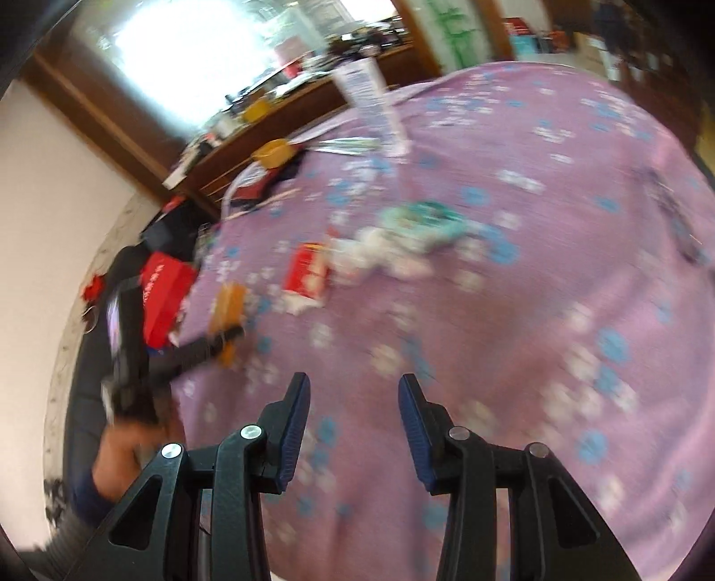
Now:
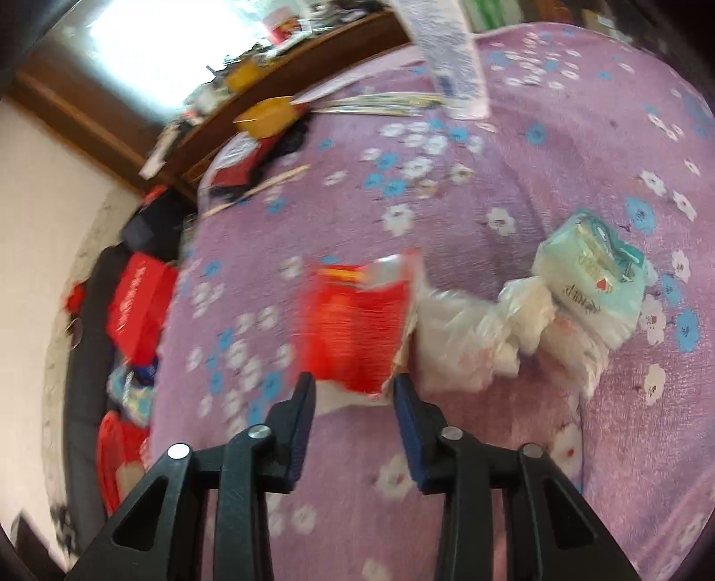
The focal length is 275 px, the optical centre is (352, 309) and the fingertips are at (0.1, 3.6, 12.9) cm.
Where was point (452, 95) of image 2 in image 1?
[382, 142]
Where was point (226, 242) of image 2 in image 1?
[242, 235]
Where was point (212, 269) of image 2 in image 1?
[232, 253]
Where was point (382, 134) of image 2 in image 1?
[344, 168]
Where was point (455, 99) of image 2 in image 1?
[383, 145]
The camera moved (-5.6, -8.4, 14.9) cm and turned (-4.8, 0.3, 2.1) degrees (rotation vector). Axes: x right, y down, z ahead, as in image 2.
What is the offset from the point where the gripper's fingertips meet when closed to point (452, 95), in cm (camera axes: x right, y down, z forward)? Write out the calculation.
Match in image 1: (382, 142)
Lens distortion: too large to triangulate
Depth by eye ≈ 17.6 cm
Right of the camera ≈ 8.8 cm
Down from the camera ≈ -18.9 cm
Offset = (right, down, depth) - fingertips = (8.8, -18.9, 17.6) - (0.1, 3.6, 12.9) = (8.7, -22.5, 4.7) cm
Between the fingers? no
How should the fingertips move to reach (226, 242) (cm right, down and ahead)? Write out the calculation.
Match in image 1: (242, 235)
Lens distortion: too large to triangulate
Depth by eye ≈ 30.4 cm
Right of the camera ≈ -15.5 cm
Down from the camera ≈ -8.2 cm
Offset = (right, down, depth) - fingertips = (-15.5, -8.2, 30.4) - (0.1, 3.6, 12.9) = (-15.6, -11.8, 17.5) cm
Between the fingers? no
